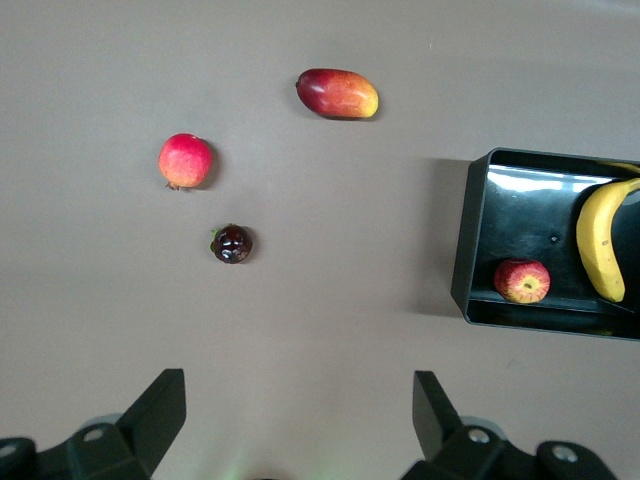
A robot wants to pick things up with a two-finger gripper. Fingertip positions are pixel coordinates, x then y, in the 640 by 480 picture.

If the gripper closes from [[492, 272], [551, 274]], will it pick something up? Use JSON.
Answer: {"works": true}

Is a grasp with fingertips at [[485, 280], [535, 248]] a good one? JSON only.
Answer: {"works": false, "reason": "slips"}

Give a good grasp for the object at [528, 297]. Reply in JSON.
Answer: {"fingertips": [[517, 306], [526, 254]]}

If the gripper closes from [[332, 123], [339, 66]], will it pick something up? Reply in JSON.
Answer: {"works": true}

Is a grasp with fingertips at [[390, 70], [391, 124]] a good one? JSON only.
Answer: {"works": false, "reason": "misses"}

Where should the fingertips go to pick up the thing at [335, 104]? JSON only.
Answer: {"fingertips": [[334, 123], [338, 66]]}

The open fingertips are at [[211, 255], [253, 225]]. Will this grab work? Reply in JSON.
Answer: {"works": true}

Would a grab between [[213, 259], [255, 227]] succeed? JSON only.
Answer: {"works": true}

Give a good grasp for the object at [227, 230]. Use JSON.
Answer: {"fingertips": [[222, 221], [246, 265]]}

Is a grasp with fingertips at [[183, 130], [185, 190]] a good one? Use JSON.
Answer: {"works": true}

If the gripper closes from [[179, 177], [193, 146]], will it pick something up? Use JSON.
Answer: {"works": false, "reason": "too_narrow"}

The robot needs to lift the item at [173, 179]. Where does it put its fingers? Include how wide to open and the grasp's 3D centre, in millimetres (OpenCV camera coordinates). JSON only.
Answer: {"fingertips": [[183, 190], [191, 130]], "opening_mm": 90, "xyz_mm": [-205, -125, 581]}

